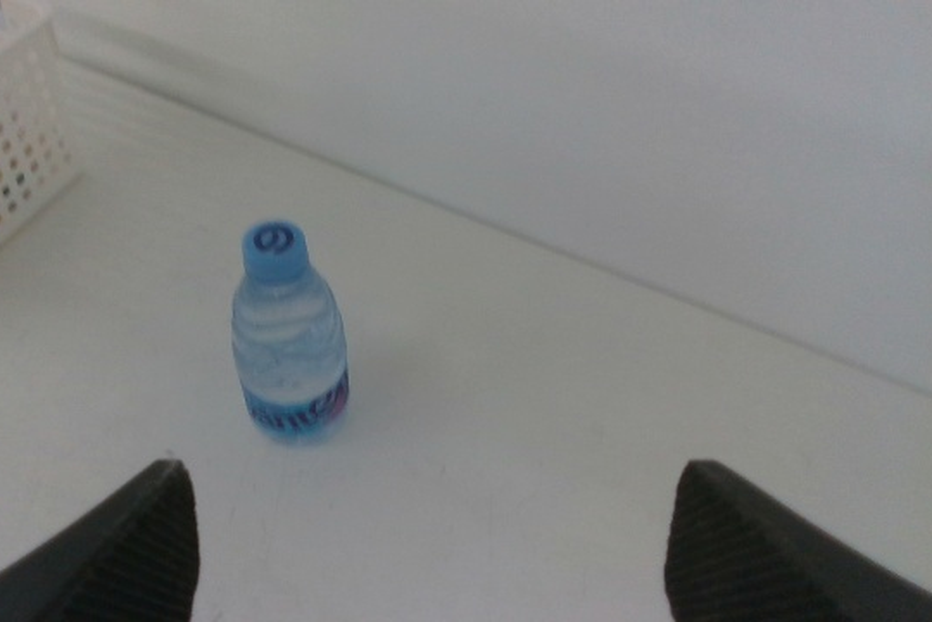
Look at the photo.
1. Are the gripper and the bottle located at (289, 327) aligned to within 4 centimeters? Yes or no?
no
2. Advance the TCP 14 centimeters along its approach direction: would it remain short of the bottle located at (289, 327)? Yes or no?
yes
